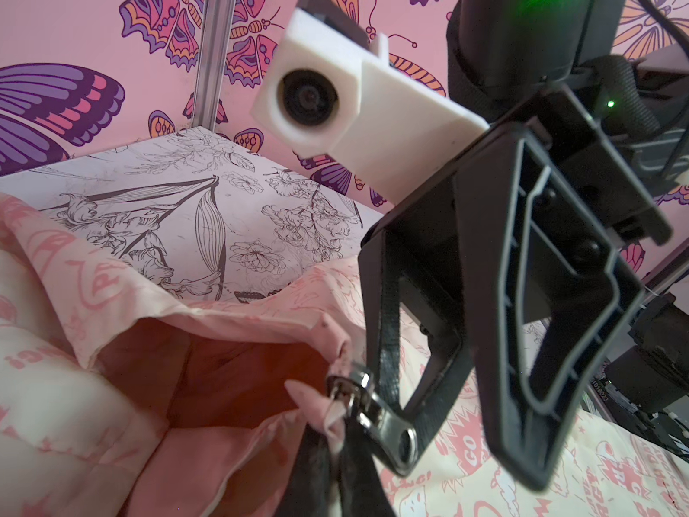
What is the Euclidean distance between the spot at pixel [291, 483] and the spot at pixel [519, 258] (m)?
Approx. 0.074 m.

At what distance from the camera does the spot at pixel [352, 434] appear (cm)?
Approx. 7.8 cm.

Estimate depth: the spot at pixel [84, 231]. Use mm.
Approx. 260 mm.

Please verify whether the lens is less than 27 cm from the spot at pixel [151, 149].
No.

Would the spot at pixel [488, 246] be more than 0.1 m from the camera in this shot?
No.

